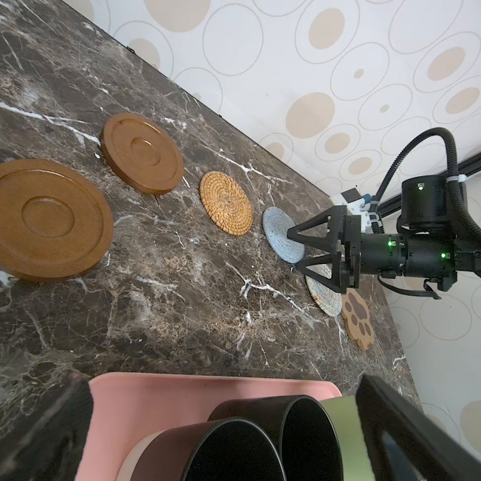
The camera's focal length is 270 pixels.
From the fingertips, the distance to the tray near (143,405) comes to 176 millimetres.
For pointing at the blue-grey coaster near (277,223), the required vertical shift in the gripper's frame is down.
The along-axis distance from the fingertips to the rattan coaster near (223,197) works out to 343 millimetres.
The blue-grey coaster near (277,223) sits 499 millimetres from the camera.
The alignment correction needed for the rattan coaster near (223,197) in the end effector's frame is 4 millimetres right and 45 millimetres down.
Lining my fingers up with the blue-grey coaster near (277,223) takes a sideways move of 103 millimetres right.
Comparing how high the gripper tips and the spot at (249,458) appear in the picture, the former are higher.
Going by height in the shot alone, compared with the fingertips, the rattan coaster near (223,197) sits higher.
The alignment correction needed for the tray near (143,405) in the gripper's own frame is 68 millimetres left and 136 millimetres down.
